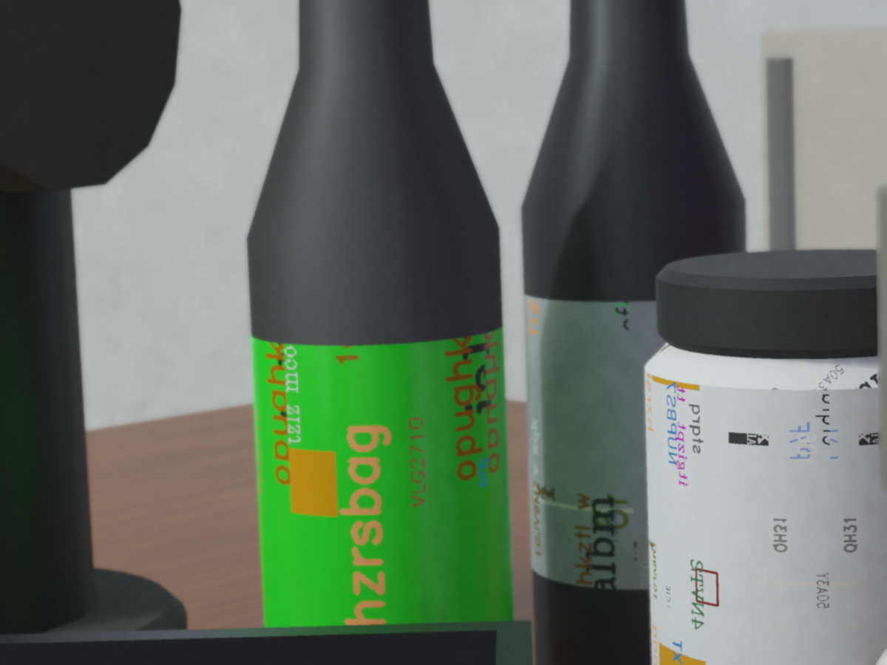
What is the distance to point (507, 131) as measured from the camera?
271.2 centimetres

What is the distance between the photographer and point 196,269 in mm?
2887

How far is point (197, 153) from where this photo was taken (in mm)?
2864

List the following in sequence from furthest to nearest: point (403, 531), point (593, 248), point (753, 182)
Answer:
point (753, 182) → point (593, 248) → point (403, 531)

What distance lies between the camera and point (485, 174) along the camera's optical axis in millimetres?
2730

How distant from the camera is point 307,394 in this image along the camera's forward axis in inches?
19.23

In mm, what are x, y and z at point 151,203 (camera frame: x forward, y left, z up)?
(2897, 392, 174)

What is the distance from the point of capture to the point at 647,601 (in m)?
0.558

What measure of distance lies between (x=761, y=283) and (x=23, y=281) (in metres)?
0.222

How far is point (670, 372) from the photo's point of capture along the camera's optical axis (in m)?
0.412

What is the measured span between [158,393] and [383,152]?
2478mm

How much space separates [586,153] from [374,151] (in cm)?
8.6

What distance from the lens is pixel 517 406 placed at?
1103 mm

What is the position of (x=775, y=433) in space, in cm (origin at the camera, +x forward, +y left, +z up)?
(39.5, -6.1, -1.8)

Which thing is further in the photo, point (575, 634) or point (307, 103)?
point (575, 634)

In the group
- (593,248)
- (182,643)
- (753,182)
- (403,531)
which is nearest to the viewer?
(182,643)

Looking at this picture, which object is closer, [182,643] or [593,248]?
[182,643]

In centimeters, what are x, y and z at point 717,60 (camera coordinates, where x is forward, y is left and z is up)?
(260.9, -33.2, 32.9)

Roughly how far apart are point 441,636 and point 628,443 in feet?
0.459

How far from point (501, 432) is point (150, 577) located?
288mm

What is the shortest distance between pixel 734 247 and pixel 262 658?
19.4 centimetres

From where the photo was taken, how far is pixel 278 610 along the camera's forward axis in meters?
0.505

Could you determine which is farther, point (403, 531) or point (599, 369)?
point (599, 369)
